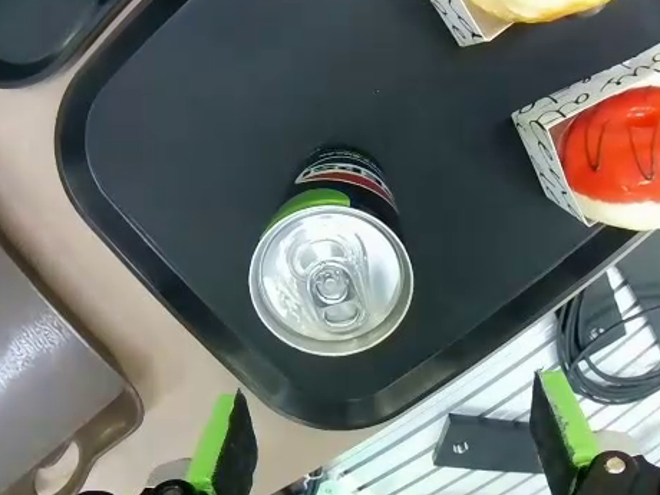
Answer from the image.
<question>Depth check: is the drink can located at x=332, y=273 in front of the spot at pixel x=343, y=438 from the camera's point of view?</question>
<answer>yes</answer>
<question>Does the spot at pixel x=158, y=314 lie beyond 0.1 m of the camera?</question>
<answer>yes</answer>
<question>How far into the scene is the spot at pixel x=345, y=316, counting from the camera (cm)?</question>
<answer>Roughly 15.6 cm from the viewpoint.</answer>
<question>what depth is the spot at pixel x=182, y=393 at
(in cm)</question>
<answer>Maybe 28.9 cm.</answer>
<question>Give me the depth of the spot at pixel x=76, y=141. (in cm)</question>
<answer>Close to 23.3 cm.</answer>
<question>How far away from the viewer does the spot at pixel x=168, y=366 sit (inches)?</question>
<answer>It's about 11.1 in away.</answer>
